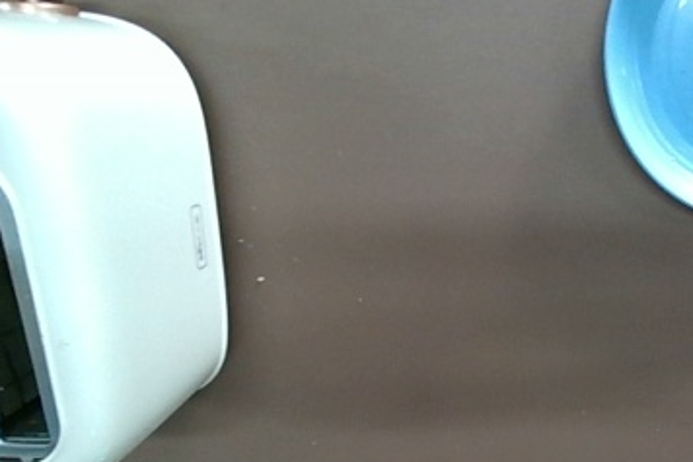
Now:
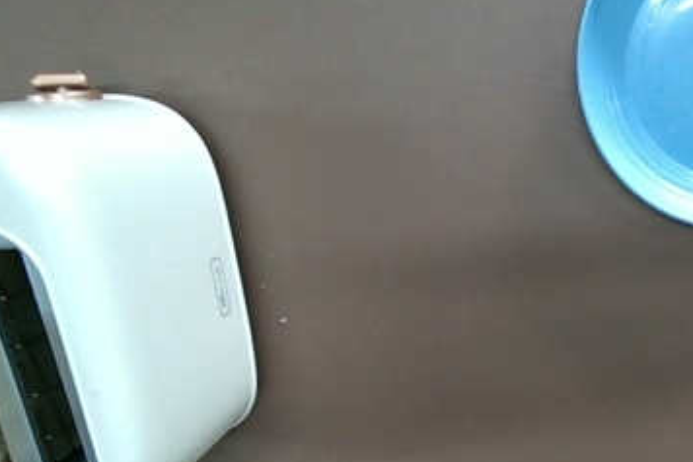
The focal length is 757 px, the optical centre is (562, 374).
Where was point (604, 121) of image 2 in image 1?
[626, 99]
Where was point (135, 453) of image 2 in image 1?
[101, 412]
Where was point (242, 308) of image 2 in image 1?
[218, 263]
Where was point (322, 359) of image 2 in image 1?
[299, 324]
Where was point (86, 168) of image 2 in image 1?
[69, 89]
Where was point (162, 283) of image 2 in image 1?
[142, 227]
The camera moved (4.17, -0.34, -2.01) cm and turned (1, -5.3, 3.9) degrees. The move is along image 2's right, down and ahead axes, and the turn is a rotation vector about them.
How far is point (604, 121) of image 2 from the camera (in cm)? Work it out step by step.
Same point in image 1: (626, 99)
Lens distortion: small
Without the rotation = (626, 99) rotated by (-1, 5.3, -3.9) degrees = (678, 105)
Disparity in x = 678 − 604 = 74 px
Pixels from centre = 678 − 562 = 116 px
Depth = (focal length × move right − pixels from centre × move ahead) / disparity = (757 × 4.17 − 116 × (-2.01)) / 74 = (3156.69 − (-233.16)) / 74 = 3389.85 / 74 = 45.8 cm
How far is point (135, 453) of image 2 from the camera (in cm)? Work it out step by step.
Same point in image 1: (101, 412)
Lens distortion: small
Without the rotation = (101, 412) rotated by (-1, 5.3, -3.9) degrees = (195, 451)
Disparity in x = 195 − 135 = 60 px
Pixels from centre = 195 − 562 = -367 px
Depth = (focal length × move right − pixels from centre × move ahead) / disparity = (757 × 4.17 − (-367) × (-2.01)) / 60 = (3156.69 − 737.67) / 60 = 2419.02 / 60 = 40.3 cm
